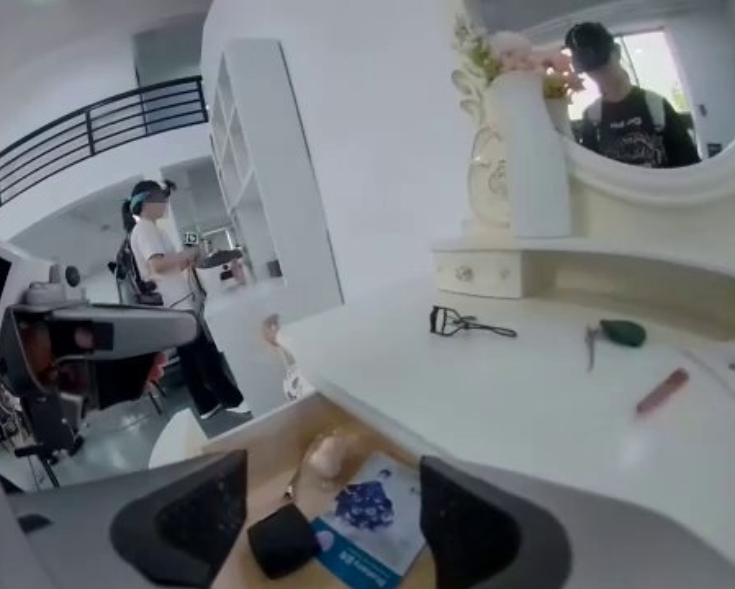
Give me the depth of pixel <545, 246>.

0.303 metres.

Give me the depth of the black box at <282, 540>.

0.157 metres.

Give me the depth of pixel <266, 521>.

0.179 metres.

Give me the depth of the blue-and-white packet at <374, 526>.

0.189 metres.

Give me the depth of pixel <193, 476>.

0.047 metres.

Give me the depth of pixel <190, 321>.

0.156 metres.

